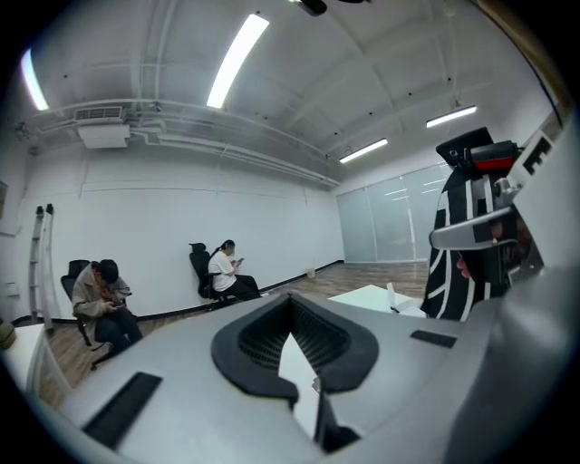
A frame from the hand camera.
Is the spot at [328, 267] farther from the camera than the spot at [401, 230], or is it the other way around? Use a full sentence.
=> Of the two, the spot at [328, 267] and the spot at [401, 230], the farther is the spot at [328, 267].
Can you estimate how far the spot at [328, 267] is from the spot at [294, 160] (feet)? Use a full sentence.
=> As the crow flies, the spot at [294, 160] to the spot at [328, 267] is 10.9 ft.
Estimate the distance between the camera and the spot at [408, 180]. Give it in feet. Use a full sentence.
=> The camera is separated from the spot at [408, 180] by 9.5 ft.
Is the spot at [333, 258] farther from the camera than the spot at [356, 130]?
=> Yes
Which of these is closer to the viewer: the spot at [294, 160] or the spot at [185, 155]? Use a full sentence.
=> Between the spot at [294, 160] and the spot at [185, 155], the one more in the foreground is the spot at [185, 155].
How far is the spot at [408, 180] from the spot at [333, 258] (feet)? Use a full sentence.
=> The 3D distance between the spot at [408, 180] and the spot at [333, 258] comes to 10.8 ft.
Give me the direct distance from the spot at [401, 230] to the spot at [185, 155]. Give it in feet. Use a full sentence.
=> The actual distance between the spot at [401, 230] and the spot at [185, 155] is close to 17.4 ft.
